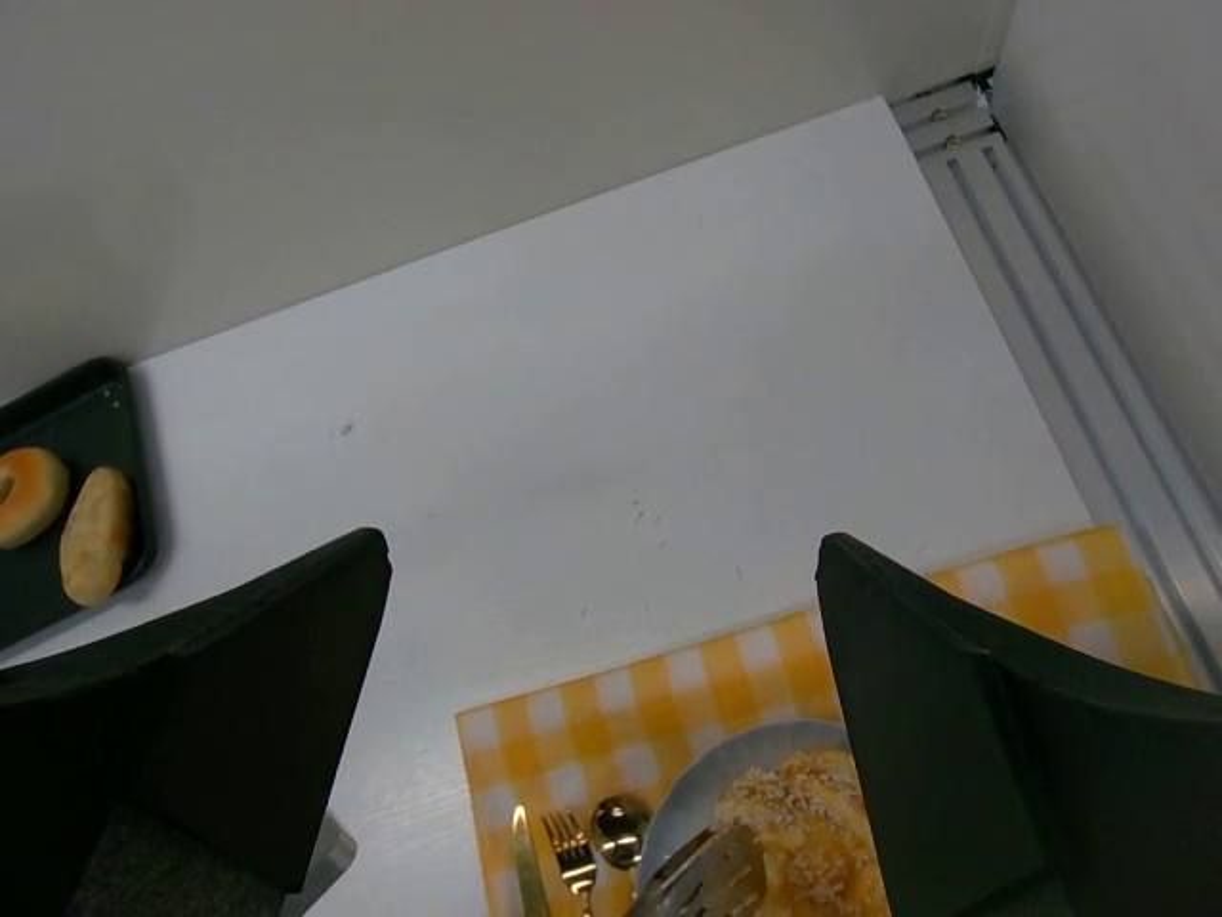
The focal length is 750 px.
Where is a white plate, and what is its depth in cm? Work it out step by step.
Location: (684, 812)
Endpoints: (645, 840), (820, 720)
Size in pixels = √((820 − 645)² + (840 − 720)²) = 212 px
Physical size ≈ 12.8 cm
Distance = focal length × physical size ÷ size in pixels = 750 × 12.8 ÷ 212 = 45.3 cm
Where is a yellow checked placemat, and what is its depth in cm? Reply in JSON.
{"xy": [575, 744], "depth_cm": 50.6}
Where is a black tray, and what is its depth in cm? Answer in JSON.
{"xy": [79, 415], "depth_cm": 71.8}
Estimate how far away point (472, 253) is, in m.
0.675
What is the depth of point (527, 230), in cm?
67.0
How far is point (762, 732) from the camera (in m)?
0.457
